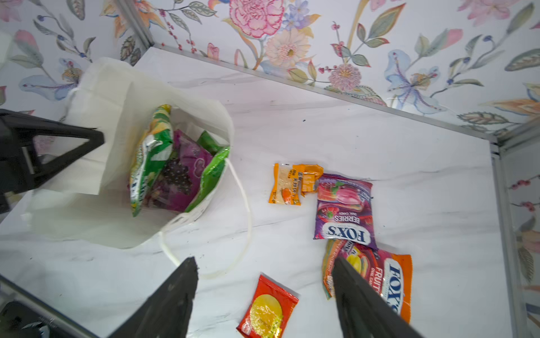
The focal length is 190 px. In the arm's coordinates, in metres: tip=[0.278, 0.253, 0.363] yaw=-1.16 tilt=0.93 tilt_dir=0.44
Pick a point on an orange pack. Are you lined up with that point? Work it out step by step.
Orange pack: pixel (263, 323)
Where the gripper would land if lowered straight down: (267, 261)
Error right in the image ≈ -0.008 m
Error up in the image ≈ -0.096 m
Image right, in the arm's axes = (cos(yaw), sin(yaw)) = (cos(-1.16), sin(-1.16)) = (0.399, -0.917)
Image up, in the arm's axes = (-sin(yaw), cos(yaw)) = (0.917, 0.399)
Move = error right · image right + error up · image up = -0.008 · (0.399, -0.917) + (-0.096) · (0.917, 0.399) = (-0.091, -0.031) m
Goal = tip + move = (0.278, 0.253) + (-0.091, -0.031) = (0.187, 0.222) m
Distance to move = √((-0.091)² + (-0.031)²) = 0.096 m
Lined up (within 0.02 m)? 0.096 ≥ 0.02, so no
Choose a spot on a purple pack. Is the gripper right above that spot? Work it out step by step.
Purple pack: pixel (344, 220)
Where the gripper would land if lowered straight down: (267, 261)
Error right in the image ≈ 0.165 m
Error up in the image ≈ 0.072 m
Image right, in the arm's axes = (cos(yaw), sin(yaw)) = (cos(-1.16), sin(-1.16)) = (0.399, -0.917)
Image up, in the arm's axes = (-sin(yaw), cos(yaw)) = (0.917, 0.399)
Move = error right · image right + error up · image up = 0.165 · (0.399, -0.917) + 0.072 · (0.917, 0.399) = (0.132, -0.123) m
Goal = tip + move = (0.278, 0.253) + (0.132, -0.123) = (0.410, 0.130) m
Distance to move = √(0.132² + (-0.123)²) = 0.180 m
Lined up (within 0.02 m)? 0.180 ≥ 0.02, so no
